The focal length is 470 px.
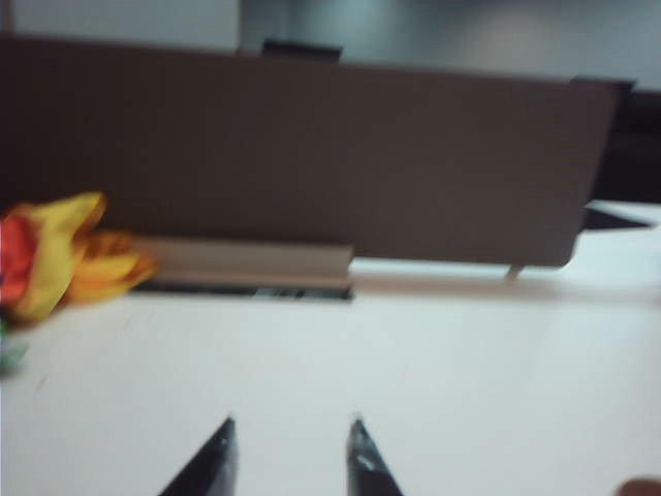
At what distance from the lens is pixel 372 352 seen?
602 millimetres

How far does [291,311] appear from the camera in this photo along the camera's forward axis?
698 mm

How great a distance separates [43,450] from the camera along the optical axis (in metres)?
0.41

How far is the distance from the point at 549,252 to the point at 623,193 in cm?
192.2

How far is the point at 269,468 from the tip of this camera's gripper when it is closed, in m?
0.36

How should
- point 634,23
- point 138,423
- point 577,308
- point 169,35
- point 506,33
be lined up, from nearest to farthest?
point 138,423 → point 577,308 → point 169,35 → point 634,23 → point 506,33

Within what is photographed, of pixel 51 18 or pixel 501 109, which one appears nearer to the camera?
pixel 501 109

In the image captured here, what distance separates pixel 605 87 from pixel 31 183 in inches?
37.57

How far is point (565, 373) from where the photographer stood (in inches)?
23.23

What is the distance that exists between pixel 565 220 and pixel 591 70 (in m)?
4.86

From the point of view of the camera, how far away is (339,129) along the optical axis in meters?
0.77

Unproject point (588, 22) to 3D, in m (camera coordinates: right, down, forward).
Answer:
(2.511, -2.292, 4.746)

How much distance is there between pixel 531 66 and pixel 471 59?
0.64m

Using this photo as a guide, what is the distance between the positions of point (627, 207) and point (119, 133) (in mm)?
1594

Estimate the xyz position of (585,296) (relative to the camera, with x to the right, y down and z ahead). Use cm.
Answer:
(43.5, 8.3, 83.5)

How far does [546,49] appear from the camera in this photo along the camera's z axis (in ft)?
16.30

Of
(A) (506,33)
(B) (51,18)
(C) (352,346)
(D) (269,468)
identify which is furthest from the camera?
(A) (506,33)

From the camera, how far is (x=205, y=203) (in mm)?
803

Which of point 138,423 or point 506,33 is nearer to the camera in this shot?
point 138,423

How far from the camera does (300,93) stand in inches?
29.52

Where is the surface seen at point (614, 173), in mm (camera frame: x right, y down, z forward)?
(1406, -390, 2413)

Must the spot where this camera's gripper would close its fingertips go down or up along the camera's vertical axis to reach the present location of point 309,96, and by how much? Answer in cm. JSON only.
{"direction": "up", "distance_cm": 28.2}

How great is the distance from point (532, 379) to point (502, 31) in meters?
5.40

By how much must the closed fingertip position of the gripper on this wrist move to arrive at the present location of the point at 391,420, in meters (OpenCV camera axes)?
(0.063, 0.138, 0.388)

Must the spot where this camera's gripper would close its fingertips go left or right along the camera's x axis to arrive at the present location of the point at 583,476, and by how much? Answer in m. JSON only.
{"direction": "right", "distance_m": 0.231}

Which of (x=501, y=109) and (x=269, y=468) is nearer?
(x=269, y=468)

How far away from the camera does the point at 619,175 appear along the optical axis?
7.913ft
